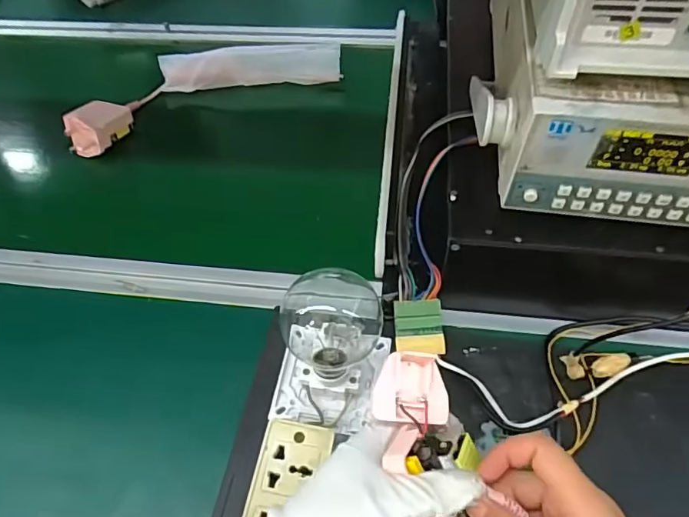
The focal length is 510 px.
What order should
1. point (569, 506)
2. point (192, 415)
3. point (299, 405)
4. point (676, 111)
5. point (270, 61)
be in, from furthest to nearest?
point (192, 415) → point (270, 61) → point (299, 405) → point (676, 111) → point (569, 506)

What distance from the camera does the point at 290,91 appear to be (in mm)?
690

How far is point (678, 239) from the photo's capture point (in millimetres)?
375

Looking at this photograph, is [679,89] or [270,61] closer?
[679,89]

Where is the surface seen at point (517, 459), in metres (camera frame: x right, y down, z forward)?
(0.103, 0.119, 0.303)

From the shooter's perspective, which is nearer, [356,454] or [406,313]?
[356,454]

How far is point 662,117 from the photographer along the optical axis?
1.031 feet

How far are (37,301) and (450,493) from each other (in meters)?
0.564

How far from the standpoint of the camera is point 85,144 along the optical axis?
1.908 feet

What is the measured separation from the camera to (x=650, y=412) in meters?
0.398

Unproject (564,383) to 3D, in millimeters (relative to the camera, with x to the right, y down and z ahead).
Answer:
(174, 99, 406)

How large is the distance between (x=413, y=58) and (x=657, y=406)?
51.3 cm

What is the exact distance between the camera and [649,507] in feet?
1.202

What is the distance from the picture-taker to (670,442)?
386mm

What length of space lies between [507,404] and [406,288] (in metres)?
0.124

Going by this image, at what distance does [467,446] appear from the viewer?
31.5 centimetres

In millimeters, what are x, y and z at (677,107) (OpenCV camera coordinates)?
(204, -93, 316)

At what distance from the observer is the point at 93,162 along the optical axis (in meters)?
0.606

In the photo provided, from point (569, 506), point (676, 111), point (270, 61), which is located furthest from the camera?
point (270, 61)

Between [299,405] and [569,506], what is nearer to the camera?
[569,506]

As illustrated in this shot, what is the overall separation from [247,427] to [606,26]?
369mm

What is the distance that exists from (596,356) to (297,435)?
0.247 meters

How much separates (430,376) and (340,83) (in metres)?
0.480
